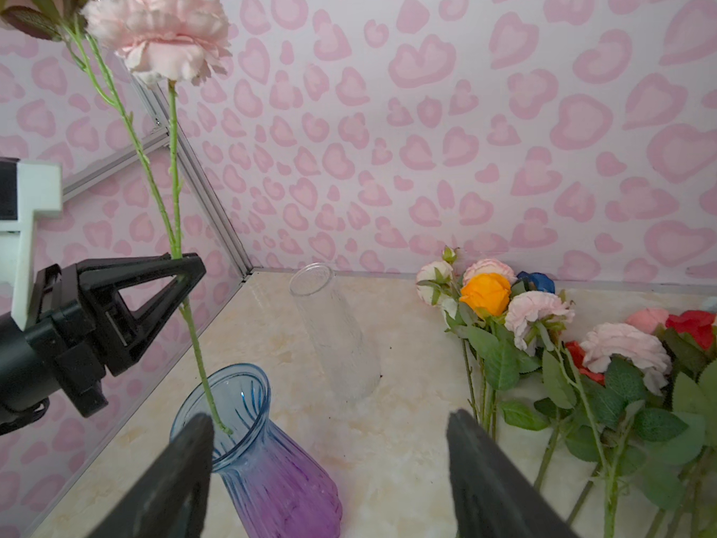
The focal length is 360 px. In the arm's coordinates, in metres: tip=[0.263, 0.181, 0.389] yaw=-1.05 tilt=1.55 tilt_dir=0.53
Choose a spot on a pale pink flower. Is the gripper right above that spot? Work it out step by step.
Pale pink flower: pixel (162, 23)
Spot straight below the gripper: below the picture
Offset right in the picture: about -0.048 m
Offset up in the picture: about 0.159 m
Picture right, in the arm's axes = (cos(yaw), sin(yaw)) = (cos(-1.05), sin(-1.05)) = (0.498, -0.867)
Picture up, in the arm's axes = (-sin(yaw), cos(yaw)) = (0.867, 0.498)
Move = offset right * picture right + offset up * picture up = -0.048 * (0.498, -0.867) + 0.159 * (0.867, 0.498) = (0.114, 0.121) m
Target = tip + move = (0.263, 0.181) + (0.114, 0.121) = (0.377, 0.302) m
Length of the move = sqrt(0.114^2 + 0.121^2) = 0.166 m
Lined up (within 0.02 m)? 0.166 >= 0.02, so no
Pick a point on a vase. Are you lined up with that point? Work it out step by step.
Vase: pixel (282, 493)
Spot straight below the gripper: below the picture
Offset right in the picture: about -0.144 m
Offset up in the picture: about 0.138 m
Picture right, in the arm's axes = (cos(yaw), sin(yaw)) = (cos(-1.05), sin(-1.05)) = (0.498, -0.867)
Picture up, in the arm's axes = (-sin(yaw), cos(yaw)) = (0.867, 0.498)
Move = offset right * picture right + offset up * picture up = -0.144 * (0.498, -0.867) + 0.138 * (0.867, 0.498) = (0.048, 0.194) m
Target = tip + move = (0.263, 0.181) + (0.048, 0.194) = (0.311, 0.375) m
Length of the move = sqrt(0.048^2 + 0.194^2) = 0.200 m
Lined up (within 0.02 m)? 0.200 >= 0.02, so no
